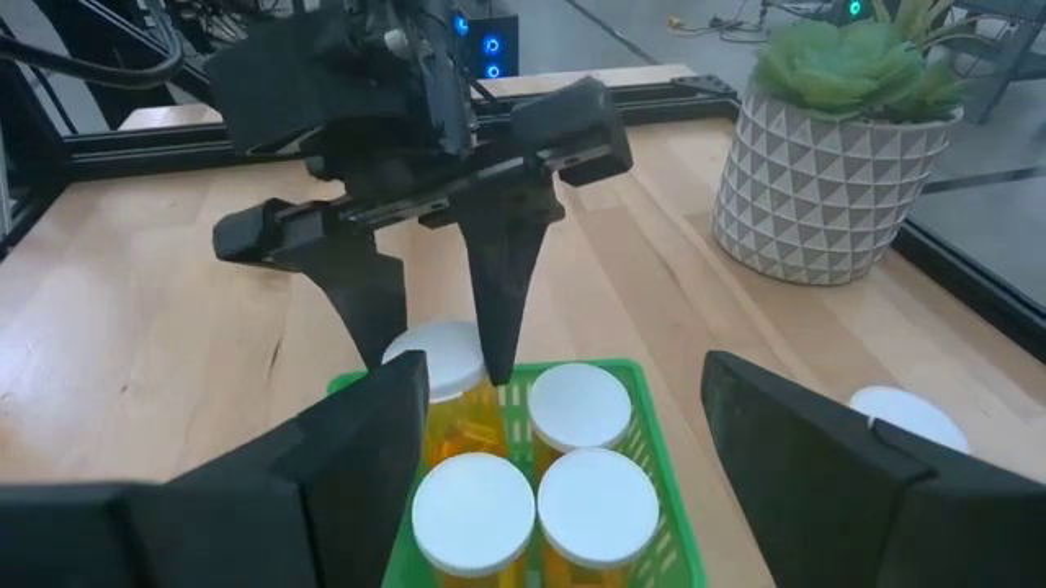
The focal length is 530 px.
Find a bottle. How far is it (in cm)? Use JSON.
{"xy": [579, 405], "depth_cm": 23.0}
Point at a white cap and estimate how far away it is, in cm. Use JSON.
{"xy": [597, 497], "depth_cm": 19.5}
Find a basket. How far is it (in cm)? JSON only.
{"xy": [674, 554], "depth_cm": 19.5}
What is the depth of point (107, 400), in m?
0.316
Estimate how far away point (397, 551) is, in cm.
24.8
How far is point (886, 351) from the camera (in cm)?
34.3
